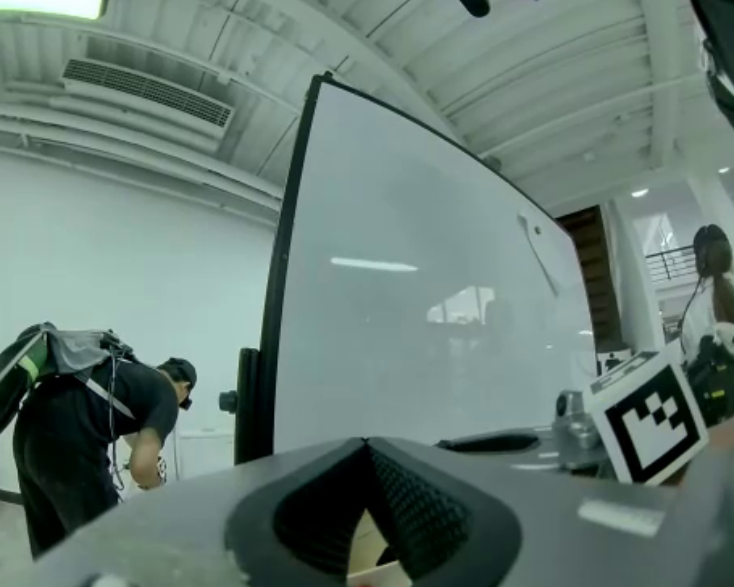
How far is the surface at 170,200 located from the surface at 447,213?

approx. 2.35 metres

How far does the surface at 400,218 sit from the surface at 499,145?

approx. 1.67 metres

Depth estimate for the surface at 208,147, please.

approx. 1.47 metres

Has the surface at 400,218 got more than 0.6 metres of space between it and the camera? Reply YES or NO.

NO

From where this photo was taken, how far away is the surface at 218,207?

approx. 1.89 metres

